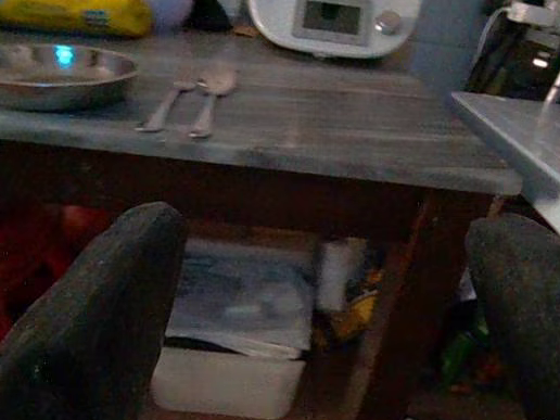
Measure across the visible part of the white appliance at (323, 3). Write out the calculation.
True size ≈ 27.2 cm
Edge pixels: (249, 3), (420, 3)
Size in the image = 420 − 249 = 171 px
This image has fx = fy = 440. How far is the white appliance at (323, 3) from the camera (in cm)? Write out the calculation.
Depth = focal length × true size / size in the image = 440 × 27.2 / 171 = 70.0 cm
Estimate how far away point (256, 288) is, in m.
0.890
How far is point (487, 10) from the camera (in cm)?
85.8
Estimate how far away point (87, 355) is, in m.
0.061
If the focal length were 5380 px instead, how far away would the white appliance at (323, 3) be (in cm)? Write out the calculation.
Depth = focal length × true size / size in the image = 5380 × 27.2 / 171 = 855.8 cm
